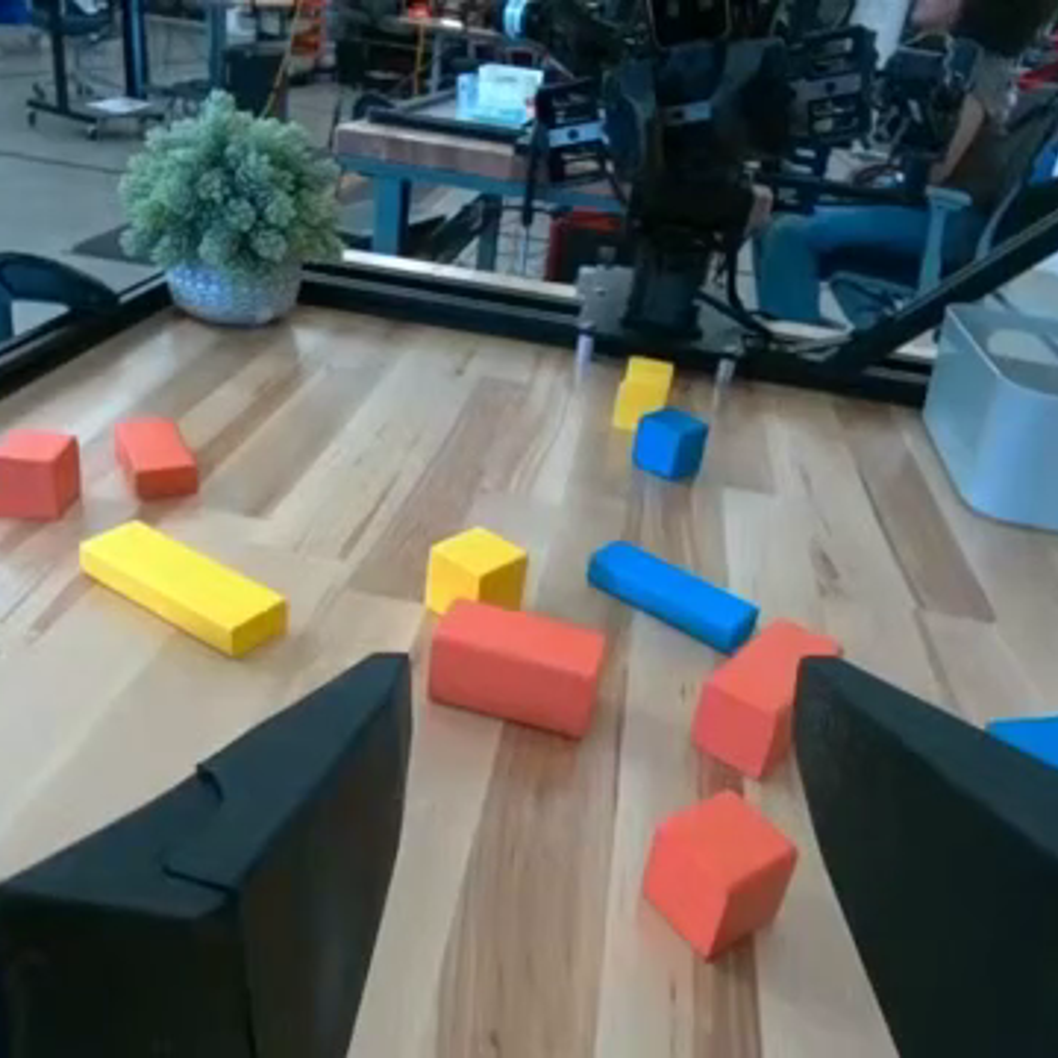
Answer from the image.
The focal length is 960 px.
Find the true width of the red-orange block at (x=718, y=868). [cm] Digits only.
4.3
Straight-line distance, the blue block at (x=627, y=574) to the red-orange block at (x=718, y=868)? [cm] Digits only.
18.3
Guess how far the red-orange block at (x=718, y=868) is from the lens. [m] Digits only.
0.267
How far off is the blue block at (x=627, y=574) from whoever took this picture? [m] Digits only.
0.433
